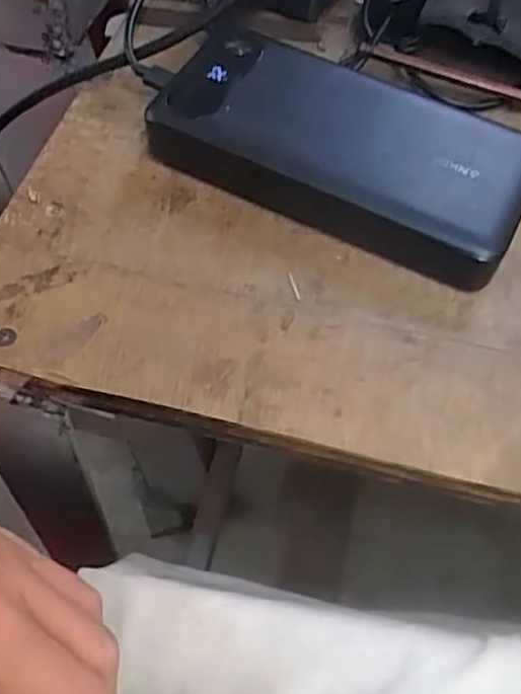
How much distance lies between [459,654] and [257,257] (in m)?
0.158

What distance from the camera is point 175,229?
0.945ft

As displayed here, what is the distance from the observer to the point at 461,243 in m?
0.259

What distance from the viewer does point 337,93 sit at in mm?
290

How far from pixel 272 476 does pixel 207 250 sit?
636mm

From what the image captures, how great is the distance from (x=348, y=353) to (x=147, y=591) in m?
0.109

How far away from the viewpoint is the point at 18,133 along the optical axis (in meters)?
0.557

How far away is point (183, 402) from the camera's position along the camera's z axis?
24.5 cm

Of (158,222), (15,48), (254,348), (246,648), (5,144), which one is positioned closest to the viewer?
(246,648)

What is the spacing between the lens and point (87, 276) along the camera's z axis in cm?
27.3

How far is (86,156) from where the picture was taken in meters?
0.308

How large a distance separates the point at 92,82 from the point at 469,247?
0.193 m

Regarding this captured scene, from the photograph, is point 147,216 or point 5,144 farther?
point 5,144

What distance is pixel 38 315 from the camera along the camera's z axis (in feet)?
0.860

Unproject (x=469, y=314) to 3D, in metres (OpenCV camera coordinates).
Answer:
(0.080, -0.012, 0.272)

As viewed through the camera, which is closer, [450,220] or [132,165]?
[450,220]

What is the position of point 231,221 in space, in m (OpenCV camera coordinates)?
(-0.012, -0.052, 0.293)

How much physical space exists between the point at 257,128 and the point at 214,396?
110 mm

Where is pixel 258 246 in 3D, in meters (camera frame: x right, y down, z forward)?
(-0.001, -0.040, 0.284)

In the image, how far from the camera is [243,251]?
0.283 metres

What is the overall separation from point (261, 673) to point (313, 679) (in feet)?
0.055

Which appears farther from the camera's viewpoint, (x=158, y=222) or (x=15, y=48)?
(x=15, y=48)

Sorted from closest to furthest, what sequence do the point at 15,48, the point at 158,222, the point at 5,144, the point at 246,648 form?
the point at 246,648, the point at 158,222, the point at 15,48, the point at 5,144
